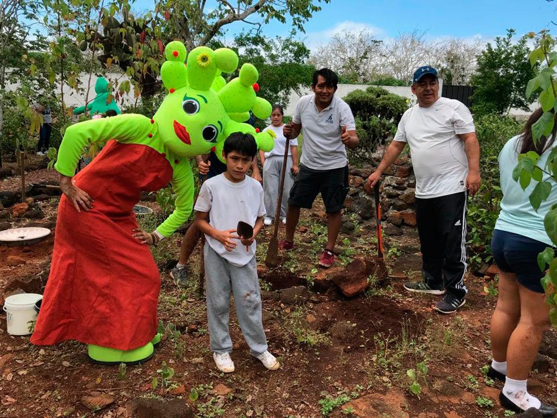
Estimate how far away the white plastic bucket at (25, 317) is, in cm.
308.0
